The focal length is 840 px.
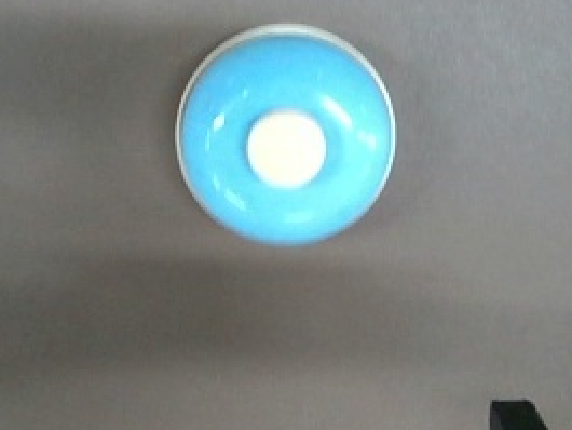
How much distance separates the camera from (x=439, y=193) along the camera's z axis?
25.5 cm

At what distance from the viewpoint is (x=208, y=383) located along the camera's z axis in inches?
10.50

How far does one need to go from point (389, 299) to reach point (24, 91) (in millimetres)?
127

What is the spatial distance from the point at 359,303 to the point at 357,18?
8.7 cm

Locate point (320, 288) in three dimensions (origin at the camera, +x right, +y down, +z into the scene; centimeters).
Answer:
(1.1, 2.2, 26.1)

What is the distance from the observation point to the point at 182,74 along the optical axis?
249mm

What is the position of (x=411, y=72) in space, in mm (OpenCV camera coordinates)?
(38, -43, 248)

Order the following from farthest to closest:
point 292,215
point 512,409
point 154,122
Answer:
1. point 154,122
2. point 292,215
3. point 512,409

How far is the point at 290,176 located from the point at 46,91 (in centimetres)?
8.2

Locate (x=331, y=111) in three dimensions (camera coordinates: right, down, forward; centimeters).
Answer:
(1.2, -2.8, 22.2)

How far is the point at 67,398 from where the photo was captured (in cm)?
26.8

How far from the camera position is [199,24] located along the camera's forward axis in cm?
24.6

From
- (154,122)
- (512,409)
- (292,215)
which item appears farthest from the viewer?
(154,122)

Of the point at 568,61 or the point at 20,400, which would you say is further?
the point at 20,400

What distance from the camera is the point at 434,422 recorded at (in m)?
0.269

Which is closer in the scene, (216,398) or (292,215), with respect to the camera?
(292,215)

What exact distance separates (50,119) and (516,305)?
15.3cm

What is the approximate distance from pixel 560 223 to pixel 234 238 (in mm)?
100

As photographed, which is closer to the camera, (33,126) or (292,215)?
(292,215)

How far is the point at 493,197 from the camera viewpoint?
0.836ft

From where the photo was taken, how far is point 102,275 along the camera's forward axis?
0.854 feet

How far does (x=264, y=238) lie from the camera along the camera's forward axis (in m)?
0.236

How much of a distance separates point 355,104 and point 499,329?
0.089m
